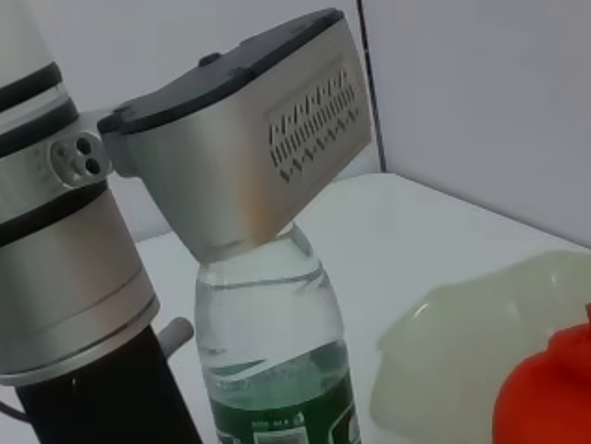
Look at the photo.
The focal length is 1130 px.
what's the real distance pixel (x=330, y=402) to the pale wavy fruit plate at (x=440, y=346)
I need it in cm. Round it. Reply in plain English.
Straight-line distance, pixel (x=330, y=402) to the pale wavy fruit plate at (x=440, y=346): 12 centimetres.
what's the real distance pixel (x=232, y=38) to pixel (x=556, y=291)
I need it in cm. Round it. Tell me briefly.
Straight-line distance, pixel (x=232, y=38) to pixel (x=556, y=291): 41 centimetres.
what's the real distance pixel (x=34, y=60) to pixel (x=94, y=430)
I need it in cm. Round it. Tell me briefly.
Straight-line distance, pixel (x=34, y=60) to pixel (x=94, y=430): 11 centimetres.
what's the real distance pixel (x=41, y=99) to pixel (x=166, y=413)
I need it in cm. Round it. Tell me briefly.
Straight-line distance, pixel (x=41, y=99) to pixel (x=166, y=413): 10 centimetres.
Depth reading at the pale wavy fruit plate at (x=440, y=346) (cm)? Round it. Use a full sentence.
Seen from the camera, the pale wavy fruit plate at (x=440, y=346) lies at a depth of 56 centimetres.
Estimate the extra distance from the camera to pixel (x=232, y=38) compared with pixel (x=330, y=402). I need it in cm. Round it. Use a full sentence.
With pixel (x=330, y=402) set to zero depth, pixel (x=232, y=38) sits at 46 centimetres.
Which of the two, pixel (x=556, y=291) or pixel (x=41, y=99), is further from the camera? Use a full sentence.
Of pixel (x=556, y=291) and pixel (x=41, y=99), the one with the larger depth is pixel (x=556, y=291).
